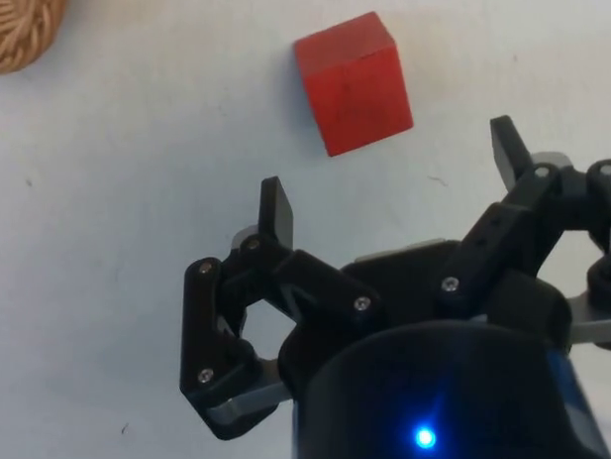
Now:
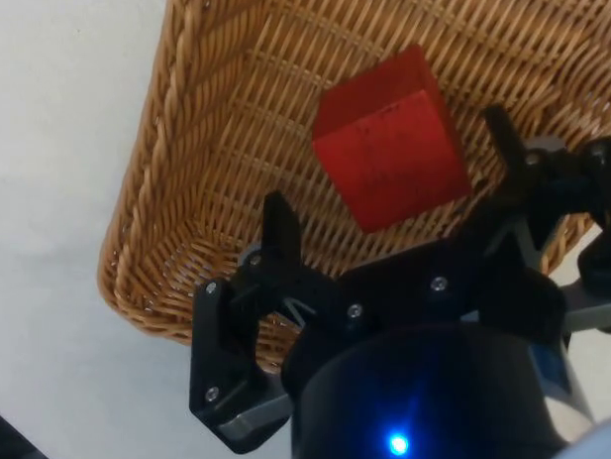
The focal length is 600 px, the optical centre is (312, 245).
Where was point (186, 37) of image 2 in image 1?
out of view
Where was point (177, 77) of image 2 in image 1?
out of view
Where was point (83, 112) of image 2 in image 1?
out of view
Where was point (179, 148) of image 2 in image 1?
out of view
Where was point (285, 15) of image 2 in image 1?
out of view
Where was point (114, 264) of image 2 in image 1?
out of view
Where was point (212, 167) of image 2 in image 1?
out of view
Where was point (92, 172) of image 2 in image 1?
out of view
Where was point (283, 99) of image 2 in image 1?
out of view
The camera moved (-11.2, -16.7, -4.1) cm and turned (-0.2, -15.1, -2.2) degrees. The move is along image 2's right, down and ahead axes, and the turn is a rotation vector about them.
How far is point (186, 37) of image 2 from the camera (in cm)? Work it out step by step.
Match in image 1: out of view, so can't triangulate
Depth ≈ 21.8 cm
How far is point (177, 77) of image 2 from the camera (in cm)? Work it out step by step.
Match in image 1: out of view, so can't triangulate
Depth ≈ 22.8 cm
